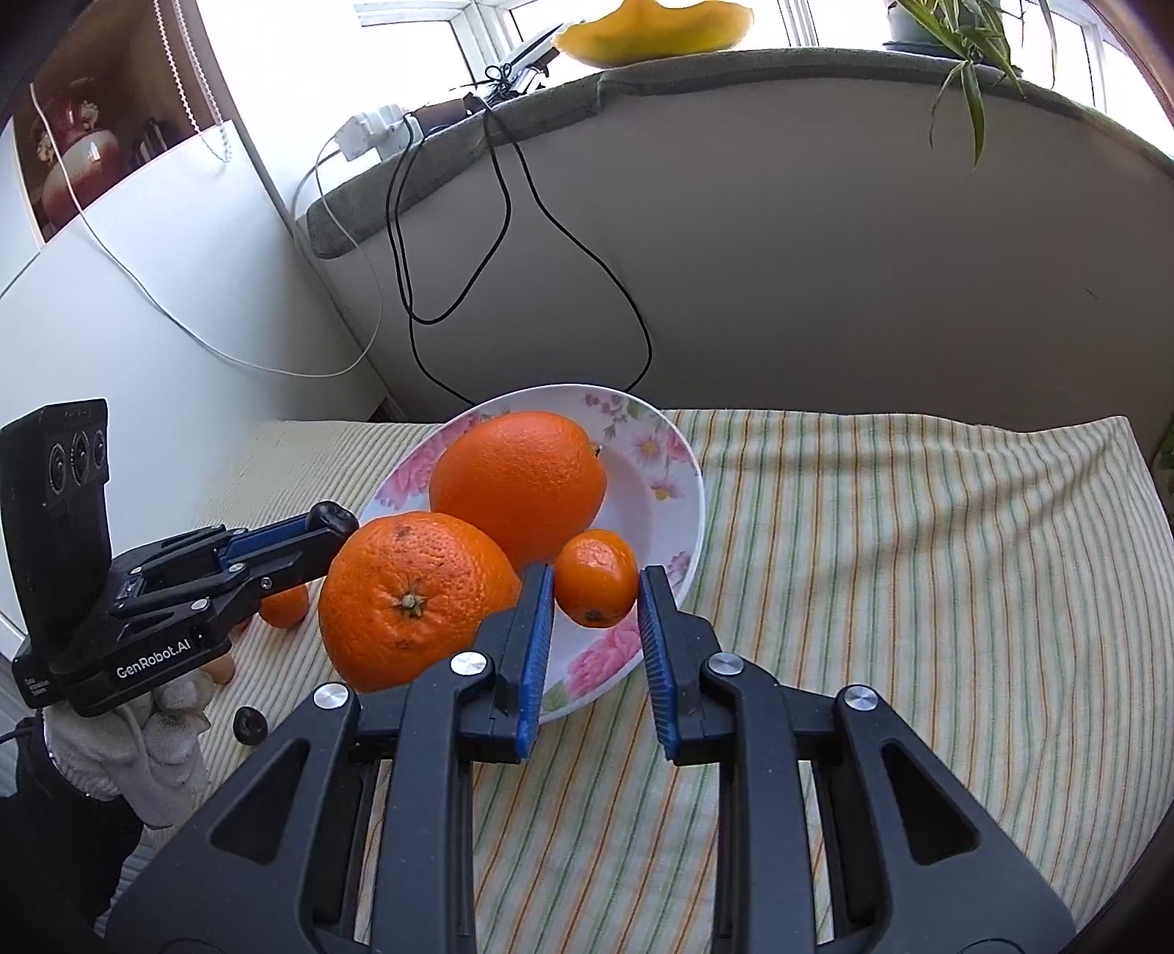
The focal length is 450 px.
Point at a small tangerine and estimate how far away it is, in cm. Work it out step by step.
Position in the image: (596, 578)
Edges: (596, 530), (596, 628)
Apparent span = 628 − 530 = 98 px
Physical span ≈ 2.7 cm
Depth = focal length × physical span / apparent span = 450 × 2.7 / 98 = 12.4 cm
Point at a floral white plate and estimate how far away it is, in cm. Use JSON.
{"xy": [698, 500], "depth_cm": 16.8}
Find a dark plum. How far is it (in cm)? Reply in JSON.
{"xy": [250, 725], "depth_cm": 16.7}
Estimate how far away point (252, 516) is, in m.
0.329
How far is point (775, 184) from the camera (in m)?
0.285
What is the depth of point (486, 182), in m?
0.351
